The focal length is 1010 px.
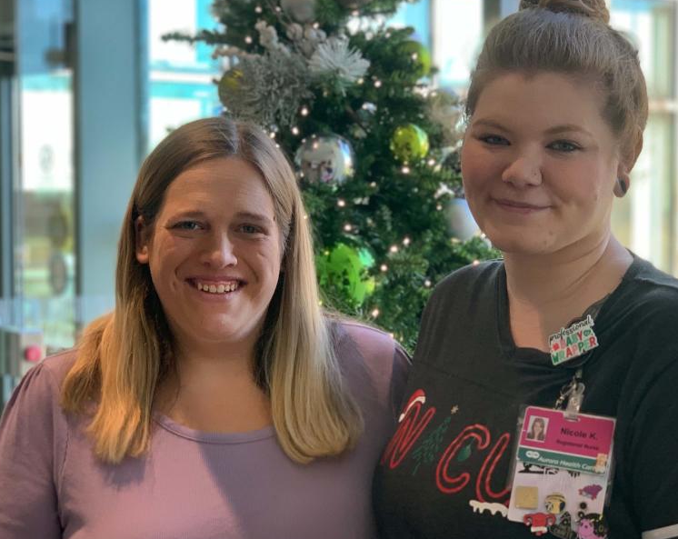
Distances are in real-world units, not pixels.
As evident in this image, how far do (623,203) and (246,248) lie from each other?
8.24ft

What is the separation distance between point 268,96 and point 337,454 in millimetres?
1213

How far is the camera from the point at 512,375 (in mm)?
1521

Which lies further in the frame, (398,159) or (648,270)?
(398,159)

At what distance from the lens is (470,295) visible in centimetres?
174

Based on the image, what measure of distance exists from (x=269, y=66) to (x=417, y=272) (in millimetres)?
655

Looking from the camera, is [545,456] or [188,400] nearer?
[545,456]

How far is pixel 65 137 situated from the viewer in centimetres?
509

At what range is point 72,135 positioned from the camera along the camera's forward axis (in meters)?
5.03

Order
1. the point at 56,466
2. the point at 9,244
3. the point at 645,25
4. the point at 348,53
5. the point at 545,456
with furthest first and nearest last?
the point at 9,244
the point at 645,25
the point at 348,53
the point at 56,466
the point at 545,456

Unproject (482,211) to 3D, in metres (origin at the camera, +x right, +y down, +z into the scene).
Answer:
(0.21, -0.09, 1.51)

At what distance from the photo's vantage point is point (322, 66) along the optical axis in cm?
260

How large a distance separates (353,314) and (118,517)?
1.02 meters

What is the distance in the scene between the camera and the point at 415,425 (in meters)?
1.67

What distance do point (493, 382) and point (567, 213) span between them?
0.29 m

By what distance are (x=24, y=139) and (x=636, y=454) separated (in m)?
4.47

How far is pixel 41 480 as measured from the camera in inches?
66.6

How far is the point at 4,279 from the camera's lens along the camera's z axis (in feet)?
17.4

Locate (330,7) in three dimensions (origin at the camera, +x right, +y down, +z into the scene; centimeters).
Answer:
(-2, -69, 270)

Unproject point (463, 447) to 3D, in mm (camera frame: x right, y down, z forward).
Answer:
(188, 270, 1527)

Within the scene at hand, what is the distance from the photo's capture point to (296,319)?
6.06 feet

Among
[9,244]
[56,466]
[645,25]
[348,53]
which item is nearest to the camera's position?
[56,466]
